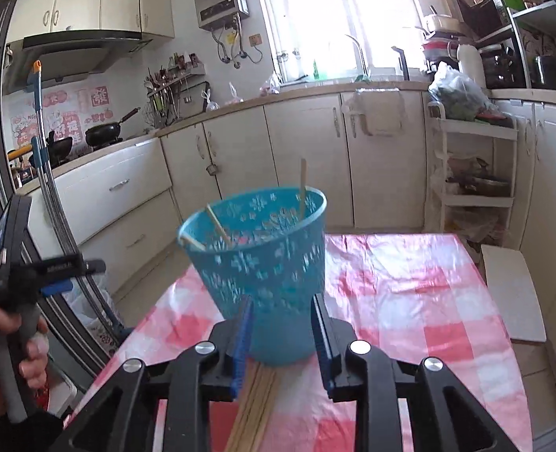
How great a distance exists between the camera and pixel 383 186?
1048 mm

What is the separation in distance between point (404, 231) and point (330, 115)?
0.669 metres

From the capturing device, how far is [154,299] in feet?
3.503

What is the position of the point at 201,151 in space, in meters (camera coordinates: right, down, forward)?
(-0.425, -0.421, 1.273)

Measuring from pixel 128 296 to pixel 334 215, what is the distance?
1204 mm

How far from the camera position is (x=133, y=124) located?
1.633 meters

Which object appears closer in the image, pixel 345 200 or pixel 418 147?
pixel 418 147

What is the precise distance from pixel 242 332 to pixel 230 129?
123.1 centimetres

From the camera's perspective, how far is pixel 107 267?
3.308 feet

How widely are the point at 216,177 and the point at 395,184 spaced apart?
36.82 inches

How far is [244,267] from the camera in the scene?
16.1 centimetres

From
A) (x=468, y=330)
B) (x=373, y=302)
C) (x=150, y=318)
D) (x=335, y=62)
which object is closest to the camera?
(x=468, y=330)

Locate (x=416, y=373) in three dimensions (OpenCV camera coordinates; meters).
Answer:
(0.047, 0.049, 0.061)

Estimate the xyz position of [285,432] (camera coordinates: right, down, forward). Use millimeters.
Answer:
(6, 179, 156)

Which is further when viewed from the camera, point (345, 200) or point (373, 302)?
point (345, 200)

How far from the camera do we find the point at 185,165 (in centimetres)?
135.0

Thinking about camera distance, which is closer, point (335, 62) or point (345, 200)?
point (345, 200)

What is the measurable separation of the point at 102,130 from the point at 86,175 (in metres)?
0.486

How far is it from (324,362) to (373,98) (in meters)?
0.946

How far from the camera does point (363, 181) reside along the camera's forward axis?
42.28 inches

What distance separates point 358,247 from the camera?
40.4 cm

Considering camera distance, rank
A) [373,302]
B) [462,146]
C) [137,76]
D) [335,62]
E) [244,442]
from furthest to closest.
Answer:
[137,76] → [335,62] → [462,146] → [373,302] → [244,442]

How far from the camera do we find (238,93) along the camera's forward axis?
60.97 inches
